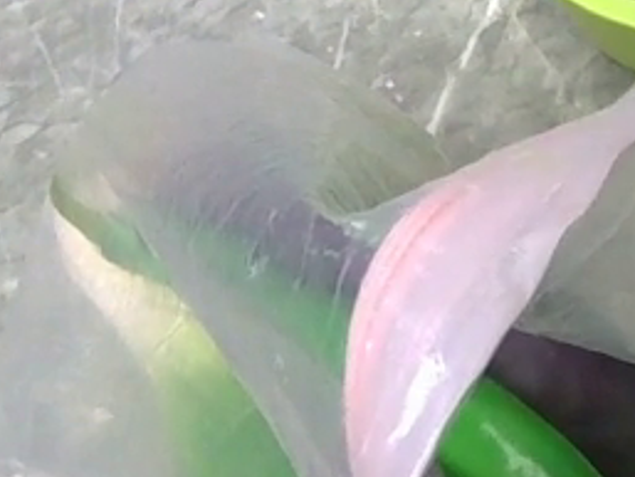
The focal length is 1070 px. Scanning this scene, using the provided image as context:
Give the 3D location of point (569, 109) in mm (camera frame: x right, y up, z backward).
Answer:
(91, 46, -381)

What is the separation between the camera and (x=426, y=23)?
405mm

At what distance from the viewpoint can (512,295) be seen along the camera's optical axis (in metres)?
0.119

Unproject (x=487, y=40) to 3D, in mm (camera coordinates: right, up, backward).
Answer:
(64, 72, -397)

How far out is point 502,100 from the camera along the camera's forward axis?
0.388 metres

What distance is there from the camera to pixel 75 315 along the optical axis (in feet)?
1.294

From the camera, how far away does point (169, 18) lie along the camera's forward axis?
432 millimetres

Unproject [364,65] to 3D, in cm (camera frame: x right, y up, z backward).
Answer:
(1.9, 6.4, -40.6)

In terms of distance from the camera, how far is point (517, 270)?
4.74 inches

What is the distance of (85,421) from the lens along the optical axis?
0.379 m

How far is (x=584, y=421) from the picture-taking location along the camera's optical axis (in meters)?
0.202

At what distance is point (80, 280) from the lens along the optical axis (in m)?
0.397
